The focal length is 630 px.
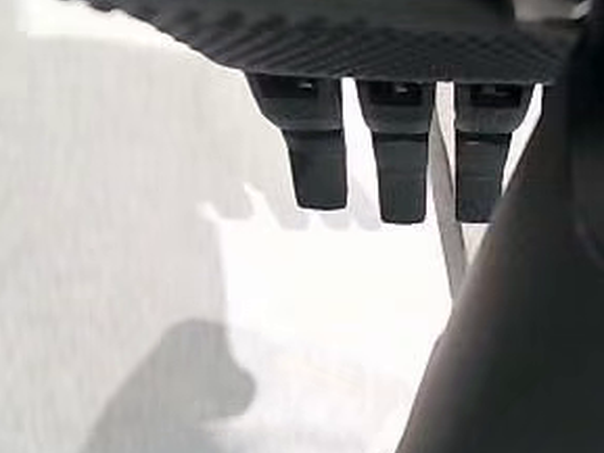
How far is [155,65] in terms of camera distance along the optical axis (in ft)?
0.838

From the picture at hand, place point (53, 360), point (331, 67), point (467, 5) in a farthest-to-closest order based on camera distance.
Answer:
point (53, 360) > point (331, 67) > point (467, 5)

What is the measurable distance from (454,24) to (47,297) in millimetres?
196

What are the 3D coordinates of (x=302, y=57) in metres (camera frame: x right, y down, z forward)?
(0.000, -0.019, 0.074)

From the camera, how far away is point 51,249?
231mm

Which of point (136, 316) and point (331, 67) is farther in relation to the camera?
point (136, 316)

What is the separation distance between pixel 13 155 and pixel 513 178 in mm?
203

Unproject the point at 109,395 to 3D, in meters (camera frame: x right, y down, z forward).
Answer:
(-0.062, 0.057, 0.228)

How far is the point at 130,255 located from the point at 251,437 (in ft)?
0.258

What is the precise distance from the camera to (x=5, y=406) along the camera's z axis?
8.49 inches

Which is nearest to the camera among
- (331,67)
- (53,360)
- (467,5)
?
(467,5)

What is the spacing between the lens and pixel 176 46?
0.259m

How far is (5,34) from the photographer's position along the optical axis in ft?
0.785

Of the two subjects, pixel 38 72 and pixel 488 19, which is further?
pixel 38 72

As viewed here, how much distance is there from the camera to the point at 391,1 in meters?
0.058

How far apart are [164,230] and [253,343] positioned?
0.172ft

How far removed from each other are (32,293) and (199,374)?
58 mm

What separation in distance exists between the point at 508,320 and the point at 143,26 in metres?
0.222

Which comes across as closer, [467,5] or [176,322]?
[467,5]

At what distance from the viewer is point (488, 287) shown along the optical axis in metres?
0.066

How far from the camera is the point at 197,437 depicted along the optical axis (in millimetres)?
236

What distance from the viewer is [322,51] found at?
0.233ft

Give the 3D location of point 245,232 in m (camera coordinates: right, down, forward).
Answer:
(-0.021, 0.003, 0.260)
